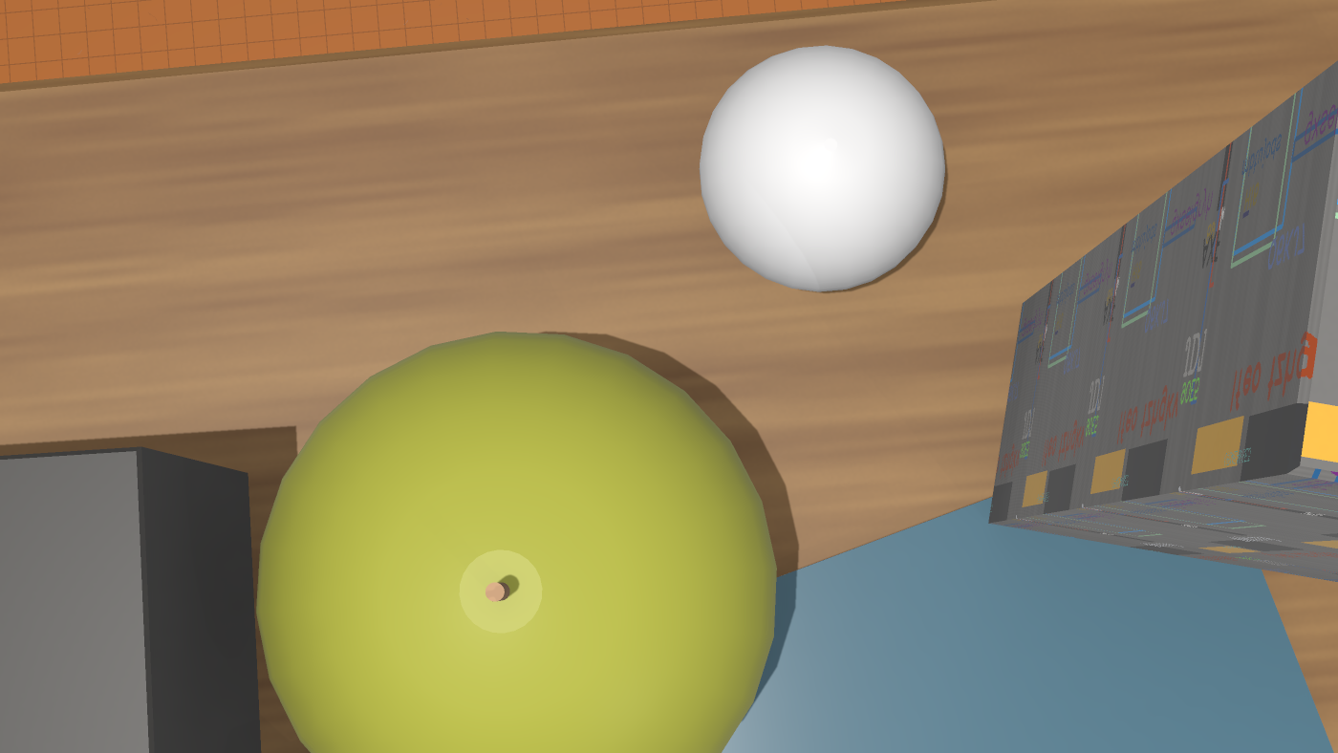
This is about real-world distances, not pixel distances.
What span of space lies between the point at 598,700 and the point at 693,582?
0.83 inches

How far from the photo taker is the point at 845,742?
0.364 metres

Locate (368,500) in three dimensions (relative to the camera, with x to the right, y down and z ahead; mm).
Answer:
(-42, 17, 301)

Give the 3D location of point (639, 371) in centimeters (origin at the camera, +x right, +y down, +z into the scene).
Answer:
(-0.4, -0.1, 32.2)

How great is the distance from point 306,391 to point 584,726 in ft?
0.328

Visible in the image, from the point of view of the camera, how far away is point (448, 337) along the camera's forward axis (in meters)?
0.372

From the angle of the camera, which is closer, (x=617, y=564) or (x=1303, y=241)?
(x=1303, y=241)

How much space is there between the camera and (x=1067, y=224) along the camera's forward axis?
14.72 inches

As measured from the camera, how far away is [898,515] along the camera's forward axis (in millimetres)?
369

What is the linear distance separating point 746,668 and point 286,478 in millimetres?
73

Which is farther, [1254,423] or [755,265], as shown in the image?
[755,265]

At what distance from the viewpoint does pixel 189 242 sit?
374mm

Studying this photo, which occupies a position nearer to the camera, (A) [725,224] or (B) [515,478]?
(B) [515,478]

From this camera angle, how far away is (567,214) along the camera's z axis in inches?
14.73

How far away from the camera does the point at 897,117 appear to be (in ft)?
1.113

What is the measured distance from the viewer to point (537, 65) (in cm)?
37.6

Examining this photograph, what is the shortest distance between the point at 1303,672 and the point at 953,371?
7.7 cm
